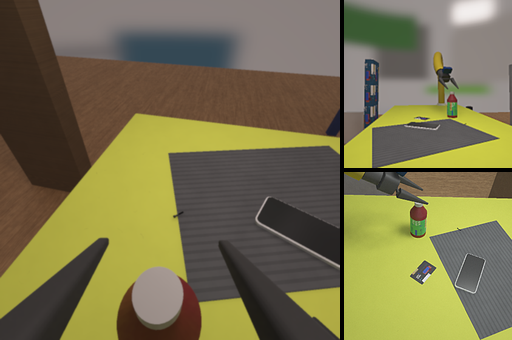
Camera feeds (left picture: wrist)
Straight-line distance, the bolt at (177, 214) to the phone at (301, 230)? Report lengths in mm. Leave out the unit. -> 195
Please give distance of the bottle at (159, 308) from the surface at (35, 128). Report lengths in mm. Leave out the unit. -> 1348
Which is nearer in depth, the surface at (48, 184) or the bolt at (177, 214)? -> bolt at (177, 214)
How far is the bottle at (159, 308) from where the picture was taken? Report lengths in mm. Leave out the unit. -> 112
Depth estimate for the phone at (301, 230), please. Report lengths in mm. Leave out the unit. -> 315
What's the camera's distance to the surface at (85, 235)? Report lengths in mm. Leave out the unit. -> 313
Distance from the surface at (85, 235) to the surface at (56, 157)? Report lengths in mm. Leave out the unit. -> 1155
